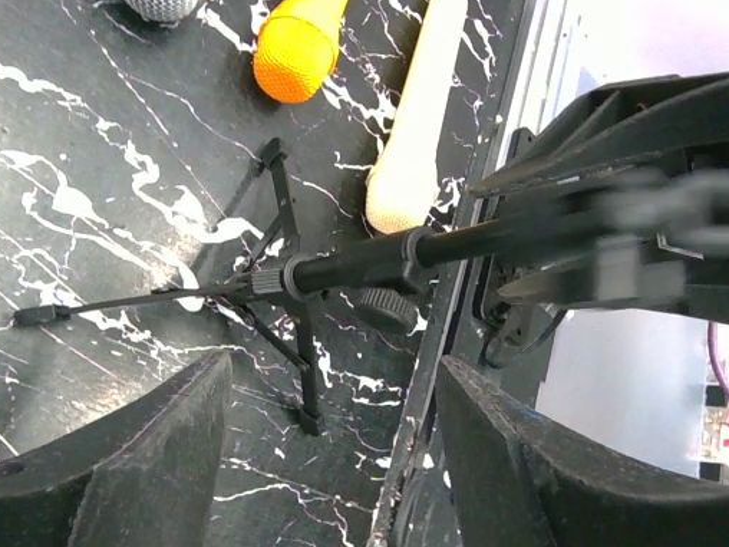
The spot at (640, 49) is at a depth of 0.665 metres.
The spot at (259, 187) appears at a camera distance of 0.348 metres.
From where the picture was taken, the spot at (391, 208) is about 0.375 metres away.
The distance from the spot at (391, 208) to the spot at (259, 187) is 0.087 metres.
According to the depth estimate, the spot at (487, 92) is 0.523 metres from the camera.
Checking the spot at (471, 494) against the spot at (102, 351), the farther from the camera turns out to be the spot at (102, 351).
